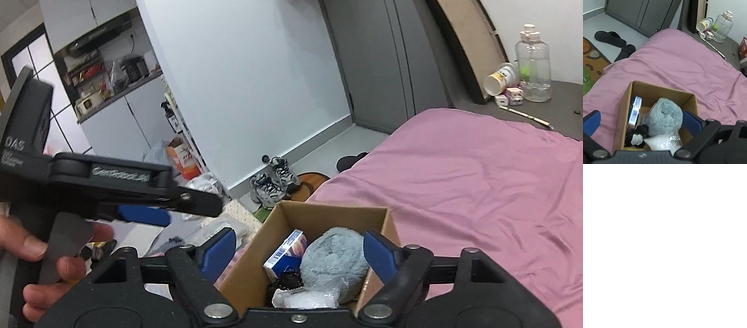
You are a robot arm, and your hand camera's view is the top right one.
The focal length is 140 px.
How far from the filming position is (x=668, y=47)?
0.564 m

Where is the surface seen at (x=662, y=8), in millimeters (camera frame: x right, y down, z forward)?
(-4, -651, 1163)

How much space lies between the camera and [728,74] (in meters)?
0.626

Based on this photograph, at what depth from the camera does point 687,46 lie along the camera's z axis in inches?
24.42

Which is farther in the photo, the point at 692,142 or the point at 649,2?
the point at 649,2

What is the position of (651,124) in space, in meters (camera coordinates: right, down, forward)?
(-0.026, 0.090, 0.294)

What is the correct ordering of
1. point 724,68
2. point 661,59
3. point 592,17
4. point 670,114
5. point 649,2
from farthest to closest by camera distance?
1. point 592,17
2. point 649,2
3. point 724,68
4. point 661,59
5. point 670,114

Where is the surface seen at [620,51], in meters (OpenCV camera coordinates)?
(-0.362, -0.248, 1.105)

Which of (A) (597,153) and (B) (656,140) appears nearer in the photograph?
(A) (597,153)

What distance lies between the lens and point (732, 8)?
91.8 centimetres

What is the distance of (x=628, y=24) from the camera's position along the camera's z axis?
1.378 metres

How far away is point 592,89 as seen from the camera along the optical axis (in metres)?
0.358

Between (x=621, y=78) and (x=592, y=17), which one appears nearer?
(x=621, y=78)

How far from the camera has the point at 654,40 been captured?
1.883 feet

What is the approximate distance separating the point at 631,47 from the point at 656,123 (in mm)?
932

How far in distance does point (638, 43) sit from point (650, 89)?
3.400 ft

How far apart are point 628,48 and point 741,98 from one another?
2.903 feet

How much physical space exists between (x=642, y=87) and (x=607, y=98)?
10.0 cm

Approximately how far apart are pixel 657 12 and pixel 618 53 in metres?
0.523

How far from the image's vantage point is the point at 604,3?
1.327 meters

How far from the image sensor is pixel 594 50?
3.309ft

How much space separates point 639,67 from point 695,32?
0.534m

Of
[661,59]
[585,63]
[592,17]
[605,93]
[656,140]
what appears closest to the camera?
[656,140]
